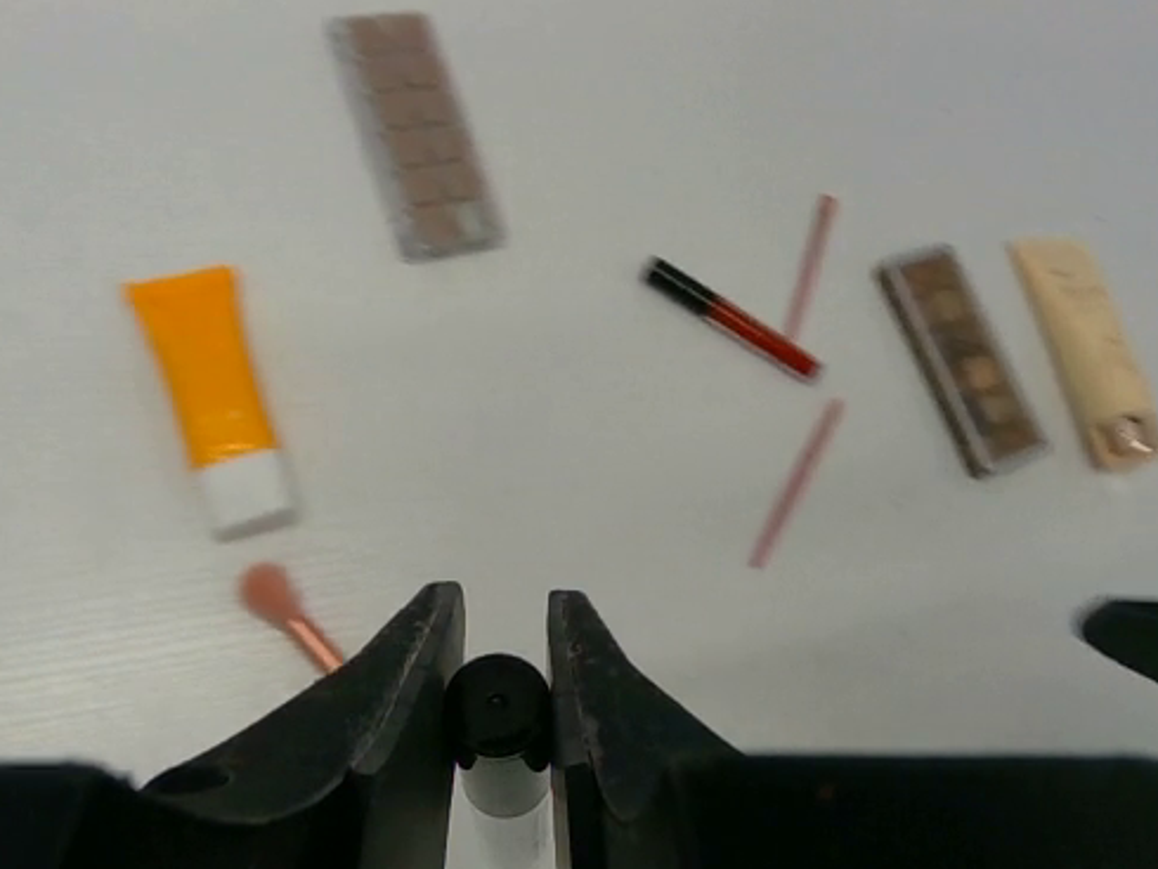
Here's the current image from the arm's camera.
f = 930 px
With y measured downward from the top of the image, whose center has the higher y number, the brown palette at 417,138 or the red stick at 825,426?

The red stick

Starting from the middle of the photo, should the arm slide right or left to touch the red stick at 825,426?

Right

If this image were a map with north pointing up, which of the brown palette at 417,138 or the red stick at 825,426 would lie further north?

The brown palette

